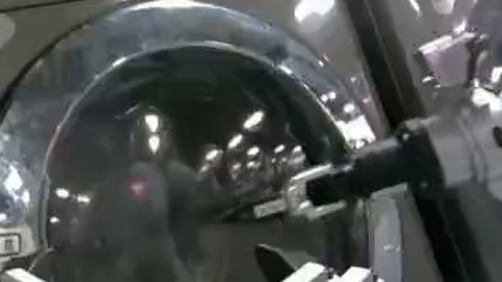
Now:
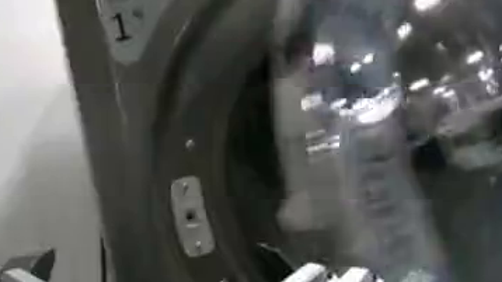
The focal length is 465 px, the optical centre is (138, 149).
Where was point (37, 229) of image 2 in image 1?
out of view
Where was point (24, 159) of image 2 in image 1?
out of view
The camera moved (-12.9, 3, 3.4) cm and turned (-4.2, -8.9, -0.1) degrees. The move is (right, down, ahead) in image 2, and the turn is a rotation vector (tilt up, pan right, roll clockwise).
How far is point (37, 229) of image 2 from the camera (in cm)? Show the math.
Same point in image 1: out of view, so can't triangulate
Depth by eye ~ 118.4 cm
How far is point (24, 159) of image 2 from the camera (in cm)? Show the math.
Same point in image 1: out of view, so can't triangulate
Depth by eye ~ 120.9 cm
